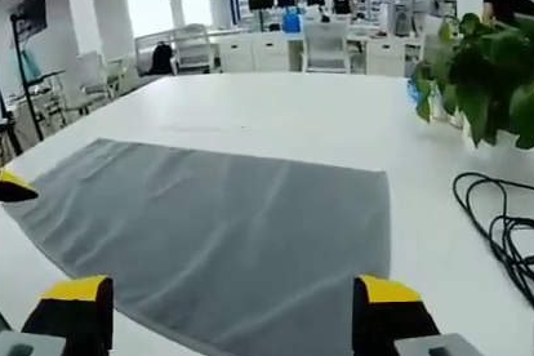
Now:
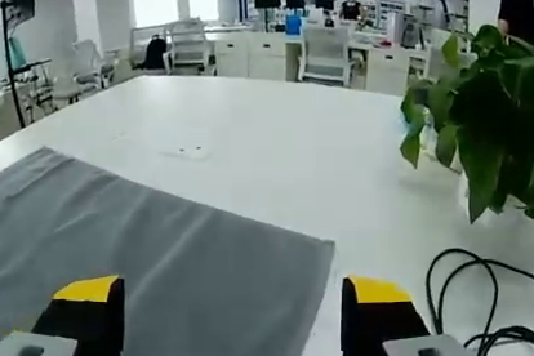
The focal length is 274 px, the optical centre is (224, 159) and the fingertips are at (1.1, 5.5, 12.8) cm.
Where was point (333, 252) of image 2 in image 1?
[387, 178]
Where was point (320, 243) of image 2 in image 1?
[375, 173]
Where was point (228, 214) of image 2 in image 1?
[302, 163]
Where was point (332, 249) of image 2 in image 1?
[385, 176]
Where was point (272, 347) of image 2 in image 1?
[364, 244]
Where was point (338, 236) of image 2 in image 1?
[385, 170]
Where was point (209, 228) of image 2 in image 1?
[292, 174]
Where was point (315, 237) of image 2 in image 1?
[370, 171]
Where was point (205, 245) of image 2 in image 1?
[295, 184]
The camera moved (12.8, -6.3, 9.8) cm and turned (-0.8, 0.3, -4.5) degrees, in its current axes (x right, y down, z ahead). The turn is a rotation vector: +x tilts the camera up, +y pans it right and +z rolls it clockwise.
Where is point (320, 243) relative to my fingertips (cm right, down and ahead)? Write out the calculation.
In image 1: (375, 173)
Lens distortion: large, but it has little effect on this depth
Without the rotation = (375, 173) rotated by (0.8, -0.3, 4.5) degrees = (372, 181)
Parallax in y = 181 - 243 = -62 px
Pixels from centre = 181 - 159 = 22 px
Depth = (focal length * move down - pixels from centre * move ahead) / parallax = (274 * (-6.3) - 22 * 9.8) / (-62) = (-1726.2 - 215.6) / (-62) = -1941.8 / (-62) = 31.3 cm
Right of the camera ~ 11.9 cm
Down from the camera ~ 10.3 cm
From the fingertips = (right, down, depth) - fingertips = (11.9, 10.3, 31.3) - (1.1, 5.5, 12.8) = (10.8, 4.8, 18.5) cm
Between the fingers? no
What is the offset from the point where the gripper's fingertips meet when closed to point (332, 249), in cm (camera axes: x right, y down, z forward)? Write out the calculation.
In image 1: (385, 176)
Lens distortion: too large to triangulate
Depth ~ 29.3 cm
Right of the camera ~ 12.7 cm
Down from the camera ~ 10.6 cm
From the fingertips = (right, down, depth) - fingertips = (12.7, 10.6, 29.3) - (1.1, 5.5, 12.8) = (11.6, 5.1, 16.5) cm
Between the fingers? no
